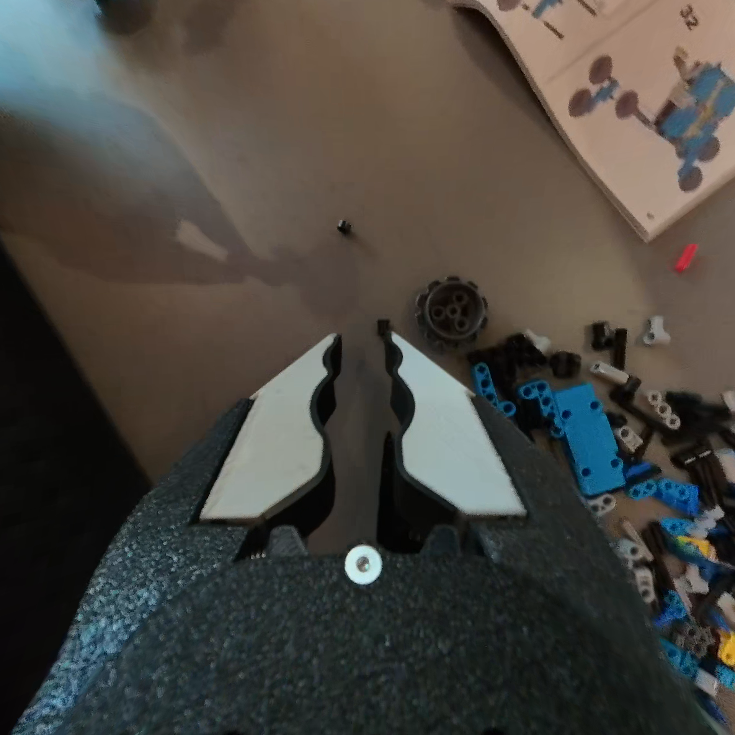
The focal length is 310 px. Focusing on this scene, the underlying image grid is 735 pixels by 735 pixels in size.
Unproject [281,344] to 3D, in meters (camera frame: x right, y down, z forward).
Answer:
(-0.049, -0.013, 0.176)

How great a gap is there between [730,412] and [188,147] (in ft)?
1.12

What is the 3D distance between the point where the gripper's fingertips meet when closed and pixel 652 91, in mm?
219

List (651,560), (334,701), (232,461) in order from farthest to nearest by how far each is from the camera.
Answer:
(651,560) → (232,461) → (334,701)

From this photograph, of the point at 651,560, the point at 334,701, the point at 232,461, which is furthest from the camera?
the point at 651,560

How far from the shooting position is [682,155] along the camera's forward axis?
17.6cm

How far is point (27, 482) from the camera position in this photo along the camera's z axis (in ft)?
0.50

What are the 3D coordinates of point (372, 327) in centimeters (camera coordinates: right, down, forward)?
(0.3, -2.3, 17.6)

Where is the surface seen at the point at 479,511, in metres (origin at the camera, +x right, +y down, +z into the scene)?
(0.023, 0.030, 0.063)

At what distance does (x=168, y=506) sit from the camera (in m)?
0.06

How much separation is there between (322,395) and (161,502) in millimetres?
49

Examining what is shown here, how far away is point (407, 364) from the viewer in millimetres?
109

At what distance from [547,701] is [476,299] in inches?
6.04

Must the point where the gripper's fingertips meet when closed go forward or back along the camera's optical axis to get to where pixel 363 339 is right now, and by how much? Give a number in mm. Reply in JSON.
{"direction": "forward", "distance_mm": 24}

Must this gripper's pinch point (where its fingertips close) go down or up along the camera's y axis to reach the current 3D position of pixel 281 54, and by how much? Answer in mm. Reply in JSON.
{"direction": "up", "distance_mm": 169}

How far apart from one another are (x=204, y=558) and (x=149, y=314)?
0.546ft

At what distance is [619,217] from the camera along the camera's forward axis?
178 millimetres

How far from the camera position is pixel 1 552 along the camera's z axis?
150 millimetres

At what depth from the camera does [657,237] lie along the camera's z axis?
177 mm

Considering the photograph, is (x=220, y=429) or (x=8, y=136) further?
(x=8, y=136)

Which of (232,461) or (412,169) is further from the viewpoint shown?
(412,169)

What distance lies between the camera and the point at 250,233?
178mm

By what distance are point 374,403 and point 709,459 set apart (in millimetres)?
183

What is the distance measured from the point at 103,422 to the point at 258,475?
155 millimetres

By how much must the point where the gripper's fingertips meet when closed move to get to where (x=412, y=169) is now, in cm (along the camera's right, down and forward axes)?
(2.7, -10.0, 2.7)

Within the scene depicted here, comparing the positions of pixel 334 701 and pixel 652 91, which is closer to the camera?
pixel 334 701

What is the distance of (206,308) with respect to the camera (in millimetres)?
176
